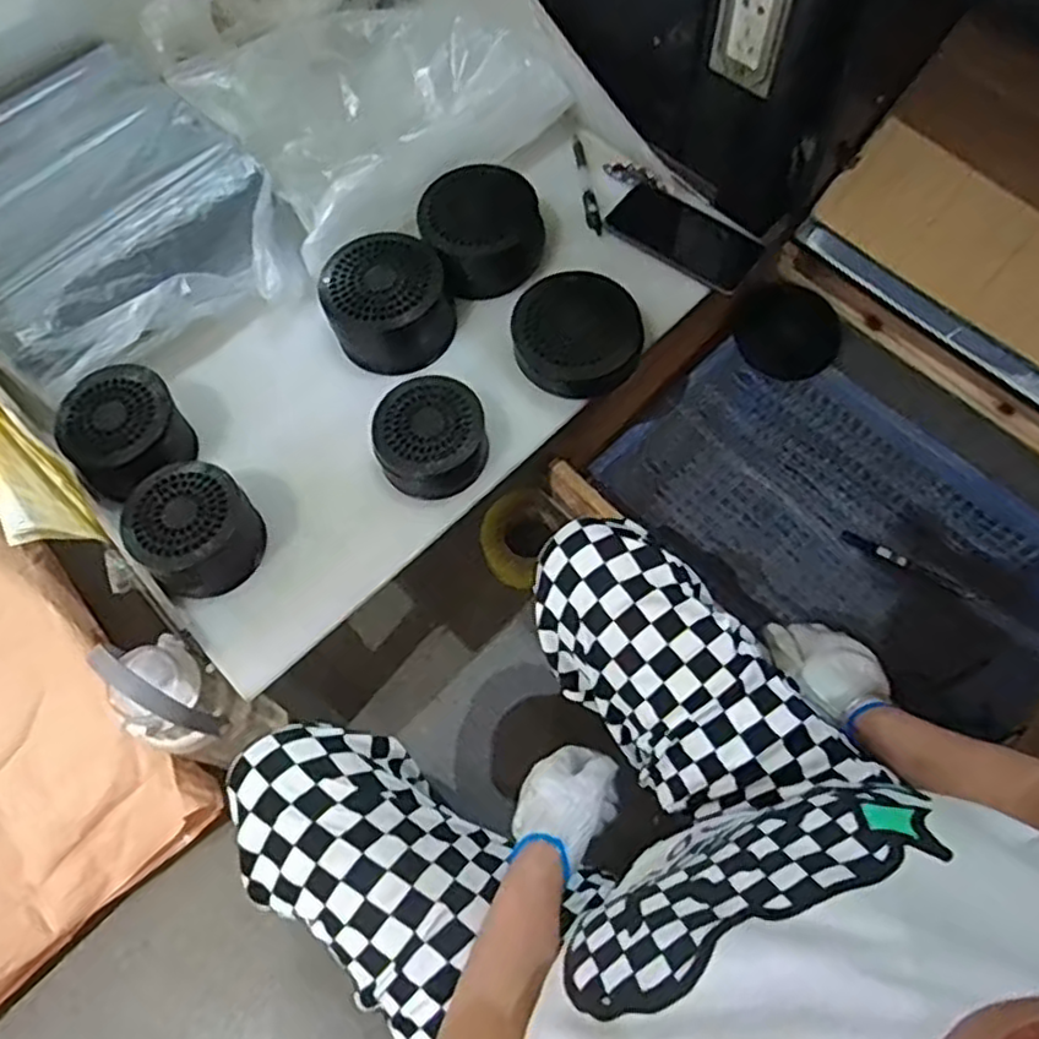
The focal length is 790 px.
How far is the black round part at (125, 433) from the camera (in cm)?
72.8
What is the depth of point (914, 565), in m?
0.85
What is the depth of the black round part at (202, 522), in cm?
69.4
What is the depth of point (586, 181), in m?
0.85
